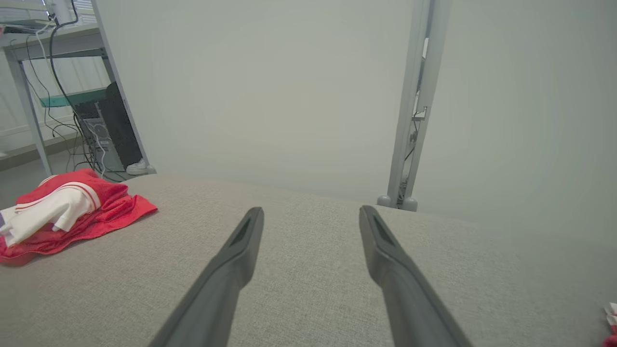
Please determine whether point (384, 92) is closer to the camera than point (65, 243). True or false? false
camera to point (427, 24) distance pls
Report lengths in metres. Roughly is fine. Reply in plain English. The camera is 0.52 metres from point (427, 24).
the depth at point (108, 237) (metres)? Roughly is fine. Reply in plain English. Maybe 0.36 metres.
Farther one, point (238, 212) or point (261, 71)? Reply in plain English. Point (261, 71), I'd say.
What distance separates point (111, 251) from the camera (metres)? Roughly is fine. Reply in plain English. 0.34 metres, roughly.
